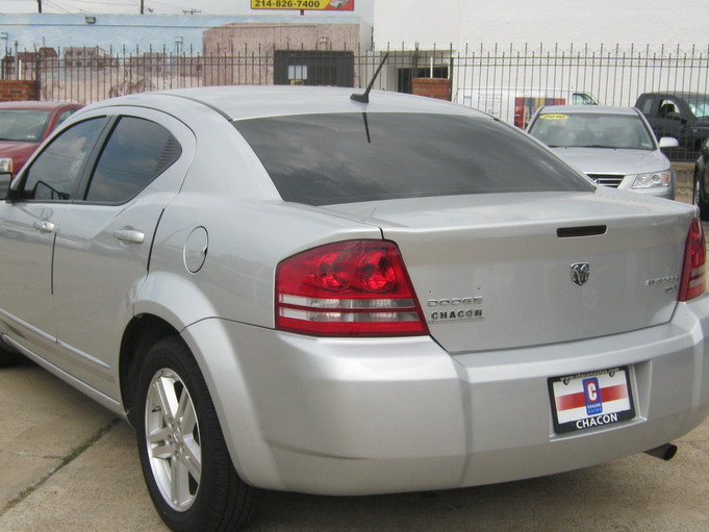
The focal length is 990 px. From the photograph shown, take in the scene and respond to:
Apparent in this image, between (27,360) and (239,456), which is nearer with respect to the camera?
(239,456)

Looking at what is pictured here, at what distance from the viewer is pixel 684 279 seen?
3.53 m

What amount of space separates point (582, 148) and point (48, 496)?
918 centimetres

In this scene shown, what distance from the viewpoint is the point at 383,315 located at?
9.56 ft

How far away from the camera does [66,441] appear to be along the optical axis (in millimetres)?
4474

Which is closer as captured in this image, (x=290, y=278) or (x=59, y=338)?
(x=290, y=278)

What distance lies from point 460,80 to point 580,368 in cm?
2843

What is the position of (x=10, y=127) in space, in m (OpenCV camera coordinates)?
(-4.43, -1.79, 12.73)

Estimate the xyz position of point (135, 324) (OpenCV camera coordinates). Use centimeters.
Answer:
(-81, 22, 368)

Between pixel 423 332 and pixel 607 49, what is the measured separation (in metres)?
32.1

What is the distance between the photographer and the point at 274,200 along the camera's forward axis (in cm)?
331

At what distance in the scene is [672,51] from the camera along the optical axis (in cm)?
3377

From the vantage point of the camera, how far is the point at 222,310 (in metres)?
3.14

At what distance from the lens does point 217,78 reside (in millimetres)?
33155

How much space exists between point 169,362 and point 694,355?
1.78 metres

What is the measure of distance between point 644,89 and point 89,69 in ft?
63.1

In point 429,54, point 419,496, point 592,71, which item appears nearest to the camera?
point 419,496

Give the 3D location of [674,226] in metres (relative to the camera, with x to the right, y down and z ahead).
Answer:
(1.10, -0.14, 3.47)

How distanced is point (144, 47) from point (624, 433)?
36778mm

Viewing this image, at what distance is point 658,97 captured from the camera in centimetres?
2091

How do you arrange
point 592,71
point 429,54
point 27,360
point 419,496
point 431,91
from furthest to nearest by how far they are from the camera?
1. point 429,54
2. point 592,71
3. point 431,91
4. point 27,360
5. point 419,496

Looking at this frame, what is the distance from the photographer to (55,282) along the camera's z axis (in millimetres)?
4358
